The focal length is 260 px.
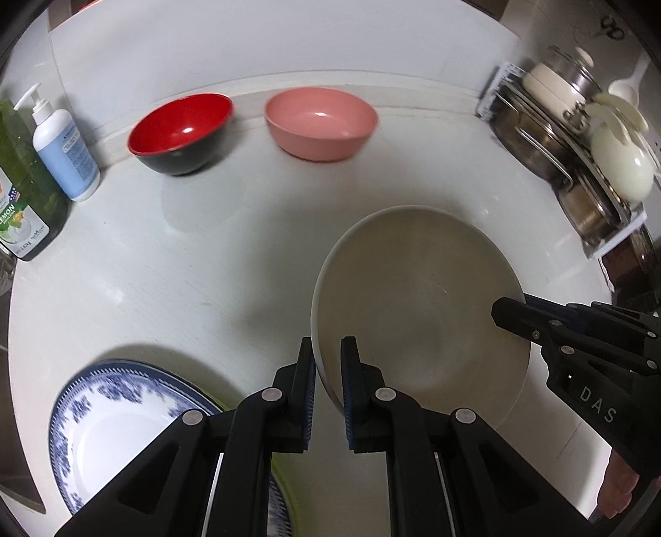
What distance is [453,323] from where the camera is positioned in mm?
149

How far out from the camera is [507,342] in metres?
0.12

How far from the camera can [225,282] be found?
0.19 meters

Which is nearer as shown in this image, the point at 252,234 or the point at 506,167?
the point at 252,234

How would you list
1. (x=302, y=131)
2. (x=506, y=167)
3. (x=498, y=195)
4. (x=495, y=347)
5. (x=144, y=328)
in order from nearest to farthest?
(x=495, y=347) → (x=144, y=328) → (x=302, y=131) → (x=498, y=195) → (x=506, y=167)

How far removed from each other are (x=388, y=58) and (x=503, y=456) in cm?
44.0

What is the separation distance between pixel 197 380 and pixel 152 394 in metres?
0.04

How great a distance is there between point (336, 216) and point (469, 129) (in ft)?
1.21

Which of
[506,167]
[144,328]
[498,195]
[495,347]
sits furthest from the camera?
[506,167]

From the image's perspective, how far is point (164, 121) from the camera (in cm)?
21.8

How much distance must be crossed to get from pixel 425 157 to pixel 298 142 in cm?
17.8

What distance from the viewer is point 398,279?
0.16m

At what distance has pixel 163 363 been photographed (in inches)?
6.13

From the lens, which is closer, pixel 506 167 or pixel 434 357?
pixel 434 357

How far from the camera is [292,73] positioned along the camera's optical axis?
0.27 meters

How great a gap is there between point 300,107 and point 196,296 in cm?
24.3

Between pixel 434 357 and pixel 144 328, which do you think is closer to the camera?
pixel 434 357

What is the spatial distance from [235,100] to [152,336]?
286mm

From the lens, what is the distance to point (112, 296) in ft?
0.56

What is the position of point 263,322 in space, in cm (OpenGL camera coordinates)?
(-4.9, -3.9, -18.3)

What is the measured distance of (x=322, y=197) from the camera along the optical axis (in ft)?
0.81

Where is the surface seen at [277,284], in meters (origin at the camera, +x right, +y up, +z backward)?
(-0.041, -0.012, -0.199)

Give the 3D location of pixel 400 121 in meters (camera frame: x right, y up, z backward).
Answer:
(0.108, 0.228, -0.345)
